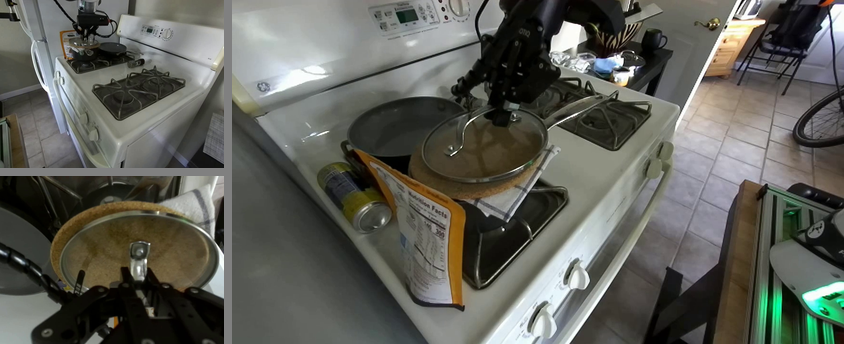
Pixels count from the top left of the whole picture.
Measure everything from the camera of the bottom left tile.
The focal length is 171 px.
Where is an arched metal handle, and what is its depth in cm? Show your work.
Position in the image: (140, 252)
Opposite edges: (135, 281), (140, 241)
Span in pixels = sqrt((140 - 135)**2 + (281 - 241)**2) = 40 px
Real span ~ 3.6 cm
Distance from the camera = focal length * real span / span in pixels = 171 * 3.6 / 40 = 15.4 cm
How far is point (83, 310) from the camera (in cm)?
9.8
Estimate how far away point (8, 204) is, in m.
0.219
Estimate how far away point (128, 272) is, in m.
0.155
